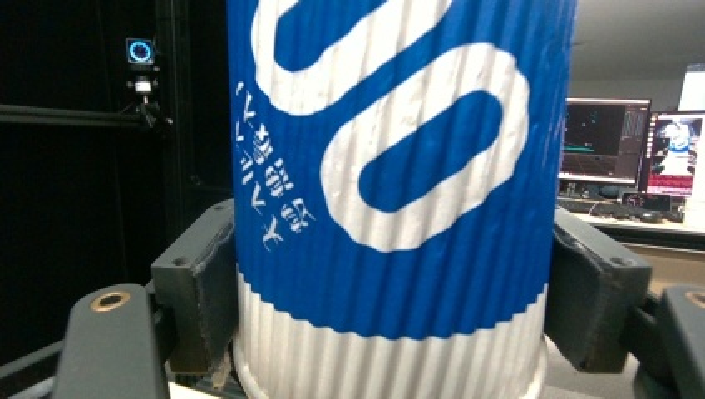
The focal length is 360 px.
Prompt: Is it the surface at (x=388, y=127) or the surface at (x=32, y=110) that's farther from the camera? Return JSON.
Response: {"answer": "surface at (x=32, y=110)"}

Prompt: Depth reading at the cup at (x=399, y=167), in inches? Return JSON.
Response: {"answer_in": 2}

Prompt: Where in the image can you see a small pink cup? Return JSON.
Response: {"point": null}

